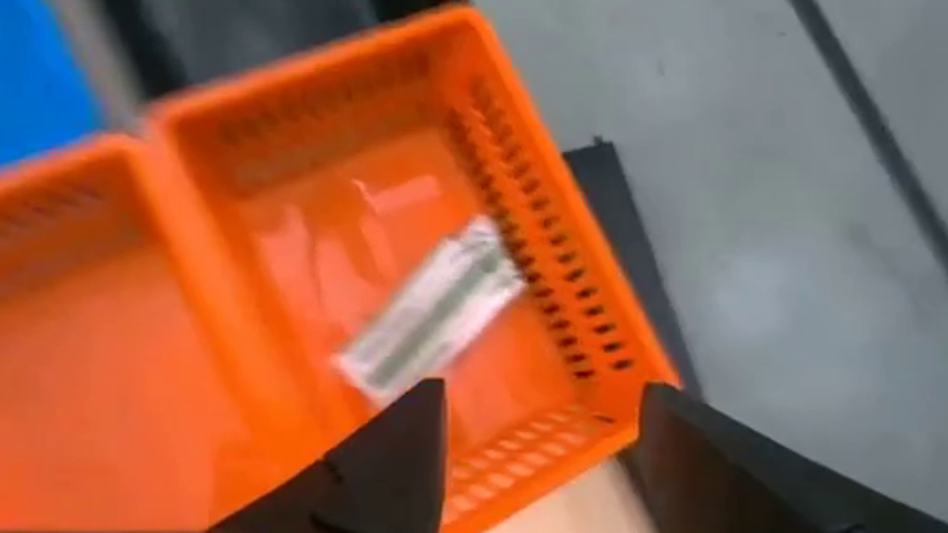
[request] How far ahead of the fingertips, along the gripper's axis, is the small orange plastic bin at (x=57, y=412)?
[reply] 8cm.
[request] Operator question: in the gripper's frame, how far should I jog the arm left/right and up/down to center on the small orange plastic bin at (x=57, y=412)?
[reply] Left: 15cm, then down: 4cm.
